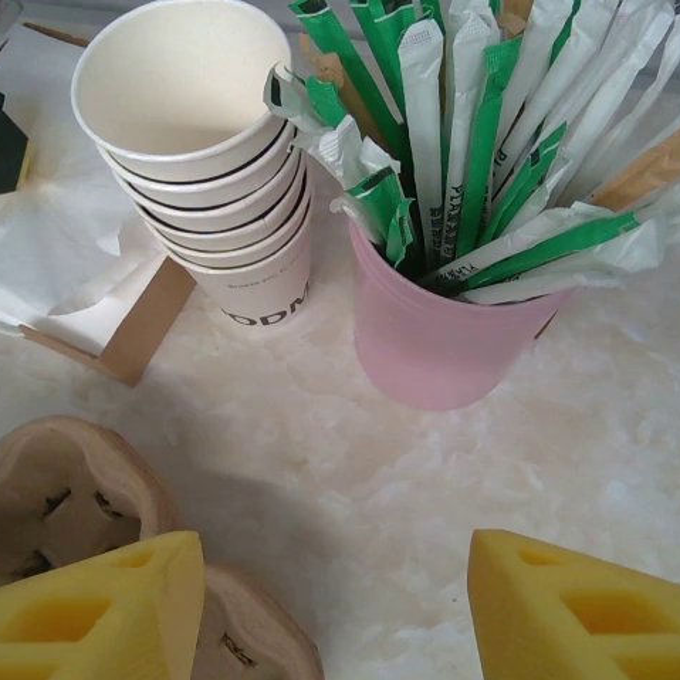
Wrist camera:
1. To spot the cardboard tray at pixel [141, 320] near the beginning of an edge-to-edge sweep of the photo, should the sweep begin at the right or left edge?
A: left B: right
A
2. Is the part of the cardboard tray at pixel [141, 320] lost if only the right half of the frame is kept?
A: yes B: no
A
